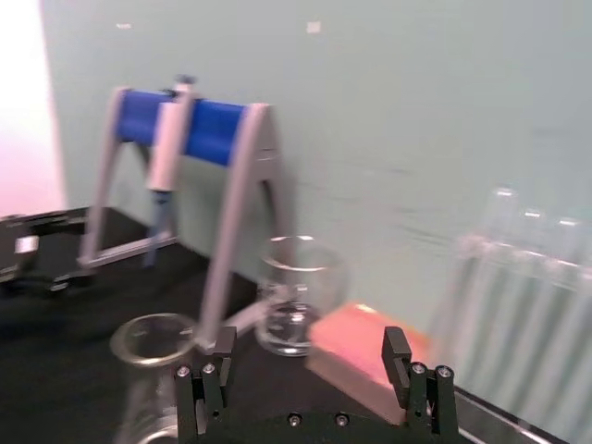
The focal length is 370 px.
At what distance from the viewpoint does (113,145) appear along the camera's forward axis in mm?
537

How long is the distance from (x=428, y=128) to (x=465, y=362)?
25.0cm

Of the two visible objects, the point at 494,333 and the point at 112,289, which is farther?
the point at 112,289

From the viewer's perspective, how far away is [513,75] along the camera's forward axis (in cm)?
30.5

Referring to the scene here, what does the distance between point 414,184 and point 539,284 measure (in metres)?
0.15

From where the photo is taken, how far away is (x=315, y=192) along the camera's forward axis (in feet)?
1.53

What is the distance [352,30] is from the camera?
1.268 ft

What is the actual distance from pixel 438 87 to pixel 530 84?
0.07 m

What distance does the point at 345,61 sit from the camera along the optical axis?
400mm

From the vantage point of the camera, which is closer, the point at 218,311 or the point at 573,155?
the point at 573,155

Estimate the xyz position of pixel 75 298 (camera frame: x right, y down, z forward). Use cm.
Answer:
(-29.3, 10.2, 48.5)

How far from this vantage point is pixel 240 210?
0.39 m

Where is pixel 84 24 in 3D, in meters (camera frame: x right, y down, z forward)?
(-0.430, -0.407, 0.742)

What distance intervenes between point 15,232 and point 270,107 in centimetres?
28.3

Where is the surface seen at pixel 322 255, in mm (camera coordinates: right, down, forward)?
(34, 40, 440)

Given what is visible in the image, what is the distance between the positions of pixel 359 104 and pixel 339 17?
0.10 meters

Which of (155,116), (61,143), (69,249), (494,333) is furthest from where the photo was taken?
(61,143)

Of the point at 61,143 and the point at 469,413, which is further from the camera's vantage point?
the point at 61,143

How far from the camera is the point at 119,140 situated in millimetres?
539

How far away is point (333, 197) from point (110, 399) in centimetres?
31.7

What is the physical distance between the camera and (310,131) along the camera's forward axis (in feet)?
1.48

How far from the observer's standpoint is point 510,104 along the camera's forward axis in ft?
1.02

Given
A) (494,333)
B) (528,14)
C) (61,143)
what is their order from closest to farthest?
(528,14) → (494,333) → (61,143)
